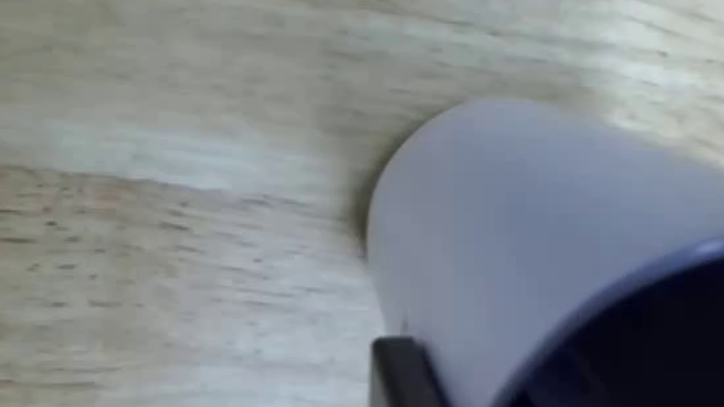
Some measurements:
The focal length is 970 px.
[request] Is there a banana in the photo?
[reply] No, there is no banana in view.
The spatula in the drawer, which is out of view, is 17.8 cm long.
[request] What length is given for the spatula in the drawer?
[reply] 17.8 cm
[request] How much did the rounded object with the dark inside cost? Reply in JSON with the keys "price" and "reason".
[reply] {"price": null, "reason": "The photo can't show what it cost."}
[request] 0.35 meters — is point (470, 183) closer than that to the camera?
[reply] Yes.
[request] Can you tell how far the mug at (606, 241) is from the camera?
[reply] Approximately 0.145 meters.
[request] Taking depth into account, what's the distance between point (470, 183) and the mug at (606, 241)?
[reply] ~0.058 meters
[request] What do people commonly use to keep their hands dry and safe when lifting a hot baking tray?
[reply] Oven gloves
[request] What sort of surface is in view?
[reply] A light wooden surface
